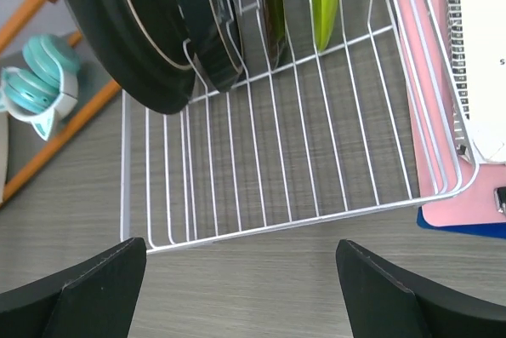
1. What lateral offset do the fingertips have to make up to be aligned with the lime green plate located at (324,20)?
About 76 mm to the right, I think.
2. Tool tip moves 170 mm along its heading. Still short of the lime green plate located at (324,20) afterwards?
Yes.
